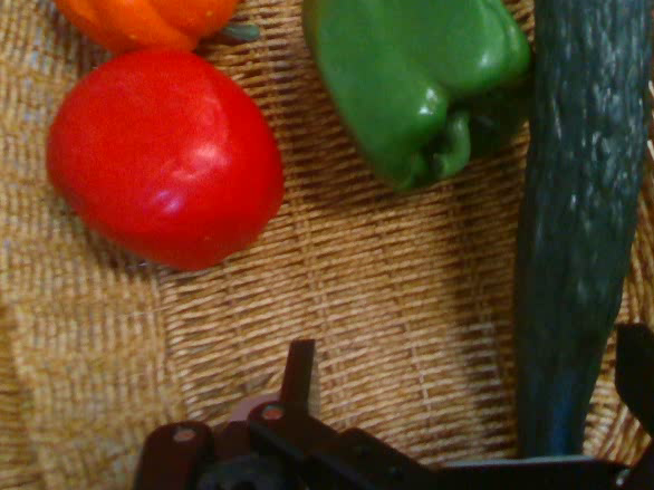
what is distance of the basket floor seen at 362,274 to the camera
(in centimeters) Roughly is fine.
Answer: 27 cm
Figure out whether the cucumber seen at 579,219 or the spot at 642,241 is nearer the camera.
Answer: the cucumber seen at 579,219
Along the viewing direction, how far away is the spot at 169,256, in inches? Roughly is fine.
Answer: 9 in
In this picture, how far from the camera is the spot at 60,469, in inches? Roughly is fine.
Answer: 9 in
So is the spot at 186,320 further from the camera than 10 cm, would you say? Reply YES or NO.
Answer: YES
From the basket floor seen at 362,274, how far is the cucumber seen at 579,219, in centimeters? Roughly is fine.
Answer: 9 cm
